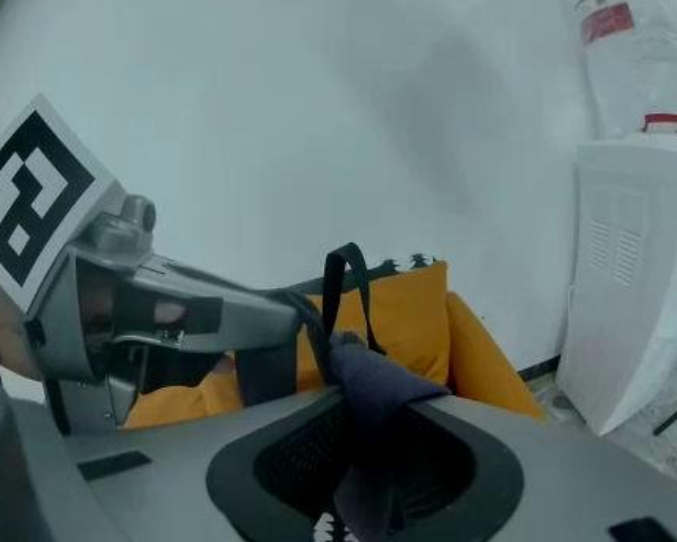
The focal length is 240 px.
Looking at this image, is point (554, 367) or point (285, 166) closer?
point (285, 166)

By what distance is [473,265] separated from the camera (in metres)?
0.54

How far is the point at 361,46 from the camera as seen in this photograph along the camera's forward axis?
38.4 cm

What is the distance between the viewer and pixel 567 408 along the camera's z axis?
54.3cm

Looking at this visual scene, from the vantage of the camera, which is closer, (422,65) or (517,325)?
(422,65)

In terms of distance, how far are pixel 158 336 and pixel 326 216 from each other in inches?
18.47

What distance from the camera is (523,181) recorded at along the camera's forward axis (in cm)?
44.2

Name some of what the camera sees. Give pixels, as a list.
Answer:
- water dispenser (649,257)

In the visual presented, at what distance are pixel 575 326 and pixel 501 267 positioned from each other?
0.33m

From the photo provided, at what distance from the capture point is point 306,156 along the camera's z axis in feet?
1.61

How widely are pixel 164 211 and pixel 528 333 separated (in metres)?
1.11

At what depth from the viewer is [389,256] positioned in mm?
560

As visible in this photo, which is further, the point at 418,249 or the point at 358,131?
the point at 418,249

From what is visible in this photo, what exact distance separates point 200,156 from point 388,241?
49.2 cm

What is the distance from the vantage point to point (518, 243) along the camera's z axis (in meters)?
0.50

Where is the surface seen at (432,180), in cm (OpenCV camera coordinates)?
(20.3, -20.2, 47.9)

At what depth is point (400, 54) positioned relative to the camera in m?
0.38

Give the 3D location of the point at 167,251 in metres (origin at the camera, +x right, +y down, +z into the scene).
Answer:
(-0.482, -0.052, 0.616)
